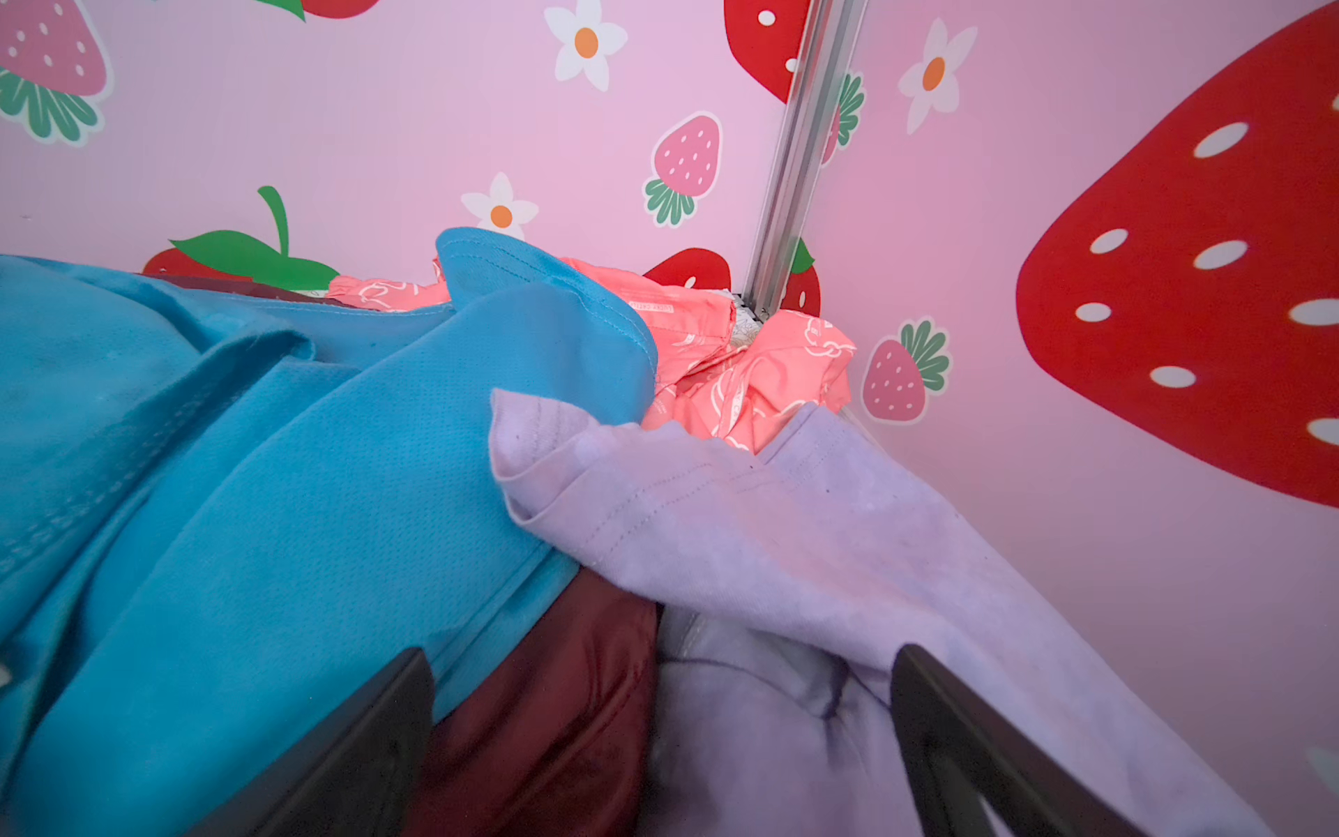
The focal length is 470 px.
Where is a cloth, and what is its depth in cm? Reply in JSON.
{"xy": [537, 754], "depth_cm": 11.1}
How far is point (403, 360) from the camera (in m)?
0.140
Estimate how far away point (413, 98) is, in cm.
36.5
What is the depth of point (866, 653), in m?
0.134
